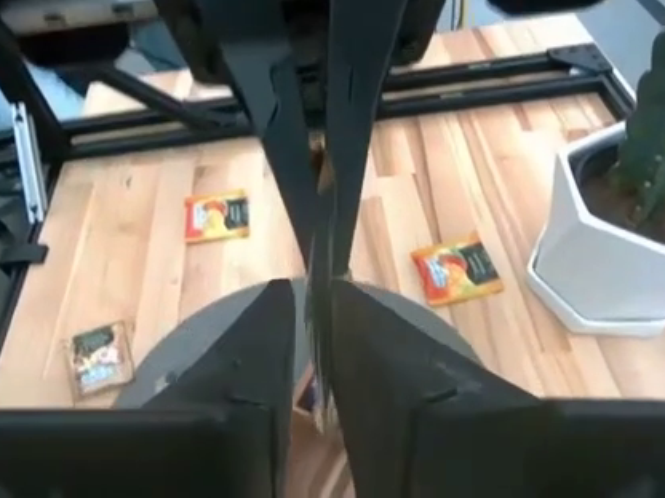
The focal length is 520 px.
**Question:** What's the grasp width for the small dark-faced tea packet near (x=98, y=347)?
[A] 0.17 metres [B] 0.12 metres [C] 0.06 metres [D] 0.09 metres
**Answer:** [C] 0.06 metres

**Question:** I'd like the distance from the camera to the small dark-faced tea packet near (x=98, y=347).
[A] 1.80 metres [B] 0.98 metres [C] 0.53 metres
**Answer:** [C] 0.53 metres

